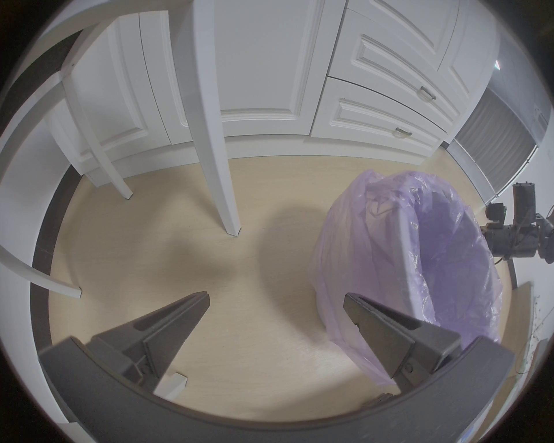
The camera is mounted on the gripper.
### Which of point (280, 146) and point (186, 265) is at the front, depth-wise?
Point (186, 265)

### Straight-line distance, point (274, 273) to point (172, 201)?
31.9 cm

### Tell me how far into the scene point (172, 309) sits, measured from the camera.
6.0 cm

### How far off is point (274, 273) from whoever took this picture?
29.1 cm

### Is the camera more than 76 cm away from point (172, 201)? Answer yes or no.
No

### what is distance between point (280, 146) and point (186, 265)
42.0 cm

### How much is the distance from point (172, 309) to point (199, 238)?
27.5 cm

### Find the depth of point (199, 238).
30.9 cm

